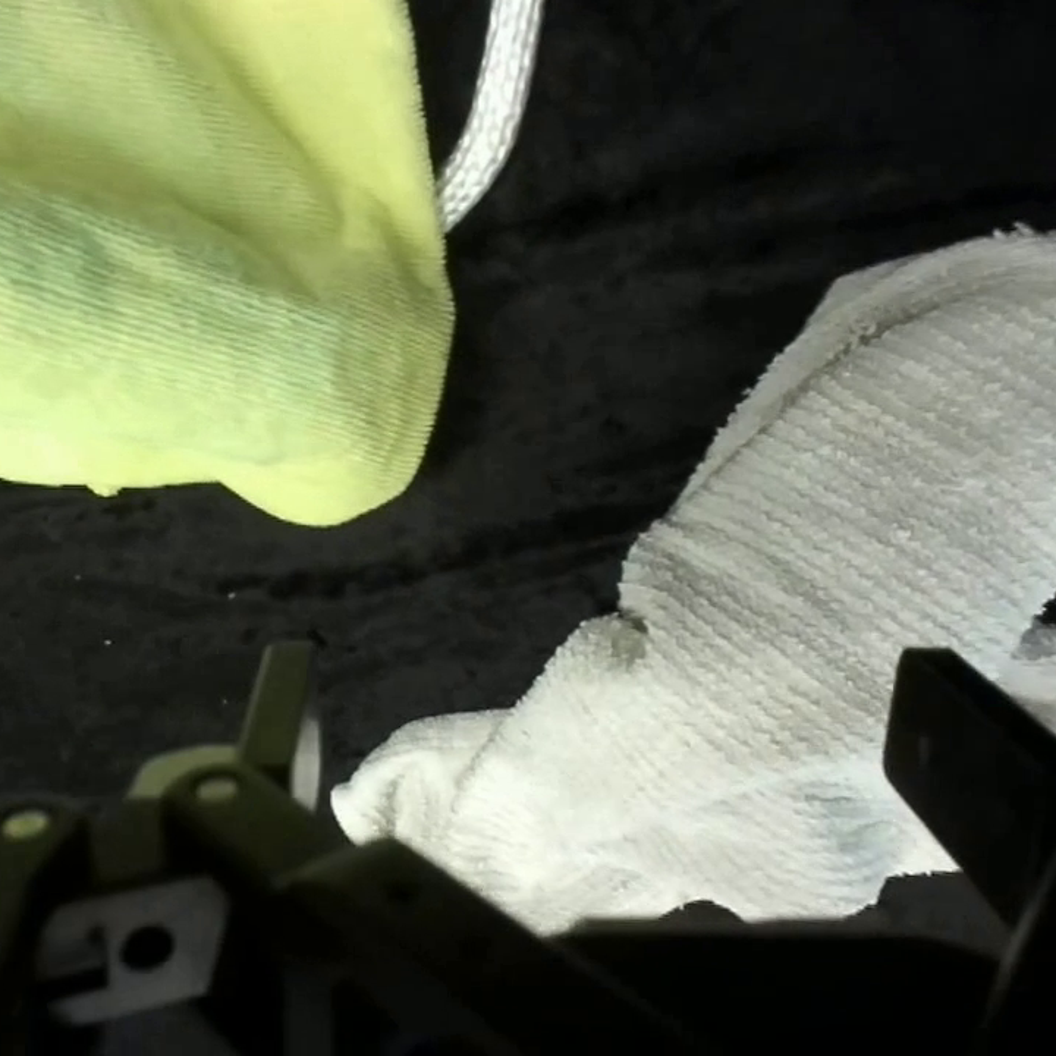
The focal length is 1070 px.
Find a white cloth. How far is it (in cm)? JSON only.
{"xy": [781, 618], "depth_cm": 25.9}
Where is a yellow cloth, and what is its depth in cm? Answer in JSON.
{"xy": [107, 321], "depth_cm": 22.1}
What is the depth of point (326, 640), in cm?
38.4
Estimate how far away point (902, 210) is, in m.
0.274
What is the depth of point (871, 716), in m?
0.253
